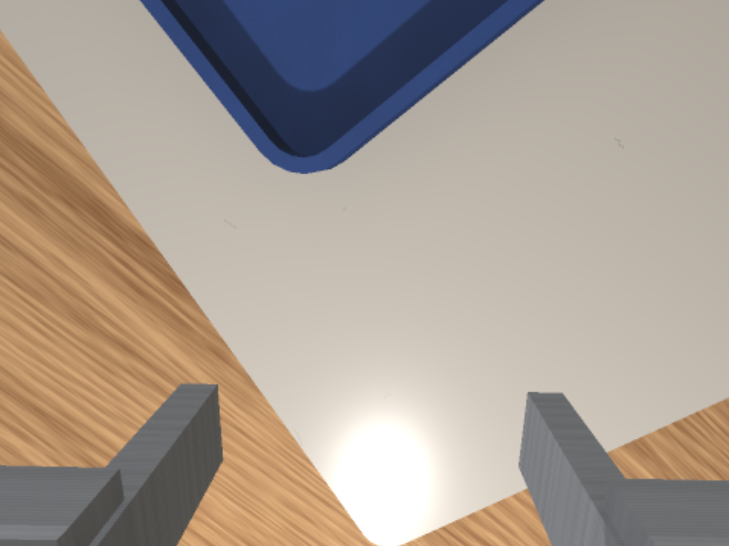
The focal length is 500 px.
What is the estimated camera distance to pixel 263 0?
0.20 metres

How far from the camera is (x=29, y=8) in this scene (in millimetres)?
210

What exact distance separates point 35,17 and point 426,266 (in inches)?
7.13

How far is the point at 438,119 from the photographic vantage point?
0.669 feet

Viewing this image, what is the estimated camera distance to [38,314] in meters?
0.24

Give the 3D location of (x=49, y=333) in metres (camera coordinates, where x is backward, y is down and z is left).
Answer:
(-0.243, 0.029, 0.146)

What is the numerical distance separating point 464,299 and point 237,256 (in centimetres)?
10.2

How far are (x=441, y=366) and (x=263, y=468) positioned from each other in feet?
0.34

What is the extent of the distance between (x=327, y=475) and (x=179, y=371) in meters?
0.09

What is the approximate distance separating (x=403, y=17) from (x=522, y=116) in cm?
5.9

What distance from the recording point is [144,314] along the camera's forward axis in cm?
23.6

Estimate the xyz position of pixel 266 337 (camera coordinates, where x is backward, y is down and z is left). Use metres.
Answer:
(-0.233, 0.030, 0.045)

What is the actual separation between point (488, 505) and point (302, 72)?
0.712 ft

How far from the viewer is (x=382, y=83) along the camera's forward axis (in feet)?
0.66

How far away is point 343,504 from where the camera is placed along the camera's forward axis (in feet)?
0.82

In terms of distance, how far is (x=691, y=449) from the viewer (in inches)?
8.93

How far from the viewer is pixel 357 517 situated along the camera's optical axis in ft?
0.83

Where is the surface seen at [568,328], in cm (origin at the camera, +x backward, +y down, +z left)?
(-21.8, 2.5, -9.1)
